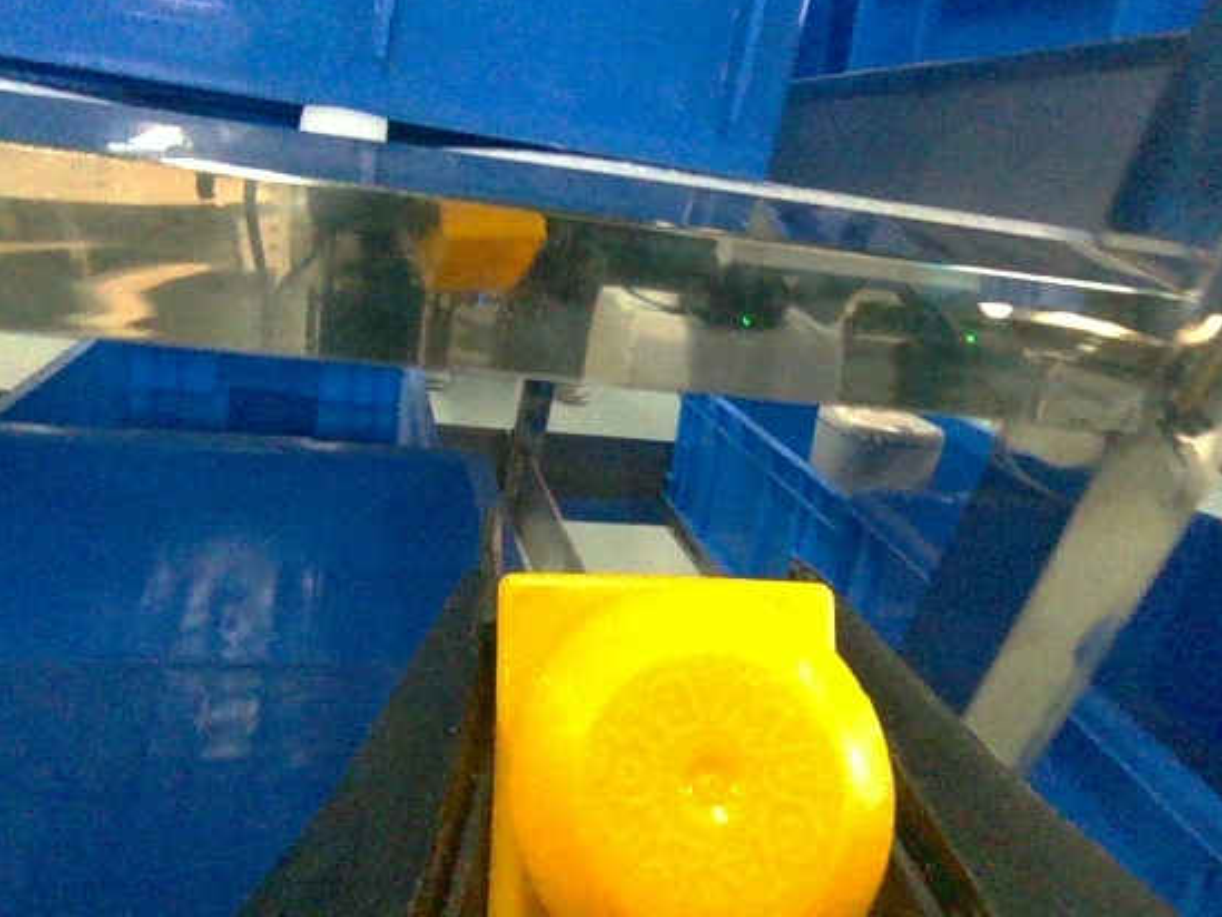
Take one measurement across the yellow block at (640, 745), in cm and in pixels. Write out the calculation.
True size ~ 2.9 cm
Endpoints: (497, 745), (887, 745)
Size in the image = 887 - 497 = 390 px
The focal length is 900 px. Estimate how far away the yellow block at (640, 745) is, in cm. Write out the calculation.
Distance from the camera = focal length * true size / size in the image = 900 * 2.9 / 390 = 6.7 cm
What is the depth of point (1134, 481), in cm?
24.0
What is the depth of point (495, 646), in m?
0.075
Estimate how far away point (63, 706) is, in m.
0.572
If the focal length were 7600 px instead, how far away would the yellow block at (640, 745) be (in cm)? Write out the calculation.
Distance from the camera = focal length * true size / size in the image = 7600 * 2.9 / 390 = 56.5 cm
